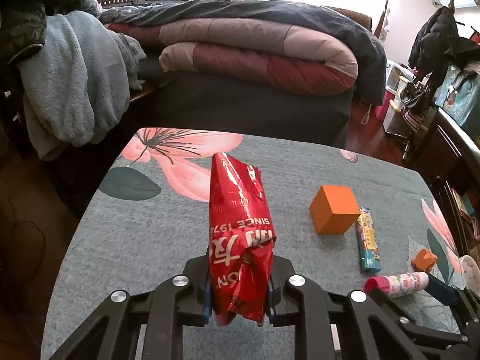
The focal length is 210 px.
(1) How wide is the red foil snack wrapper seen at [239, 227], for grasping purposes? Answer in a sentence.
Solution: The red foil snack wrapper seen at [239, 227] is roughly 1.0 inches across.
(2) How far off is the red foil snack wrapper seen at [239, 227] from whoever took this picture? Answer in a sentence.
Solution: Seen from the camera, the red foil snack wrapper seen at [239, 227] lies at a depth of 3.0 inches.
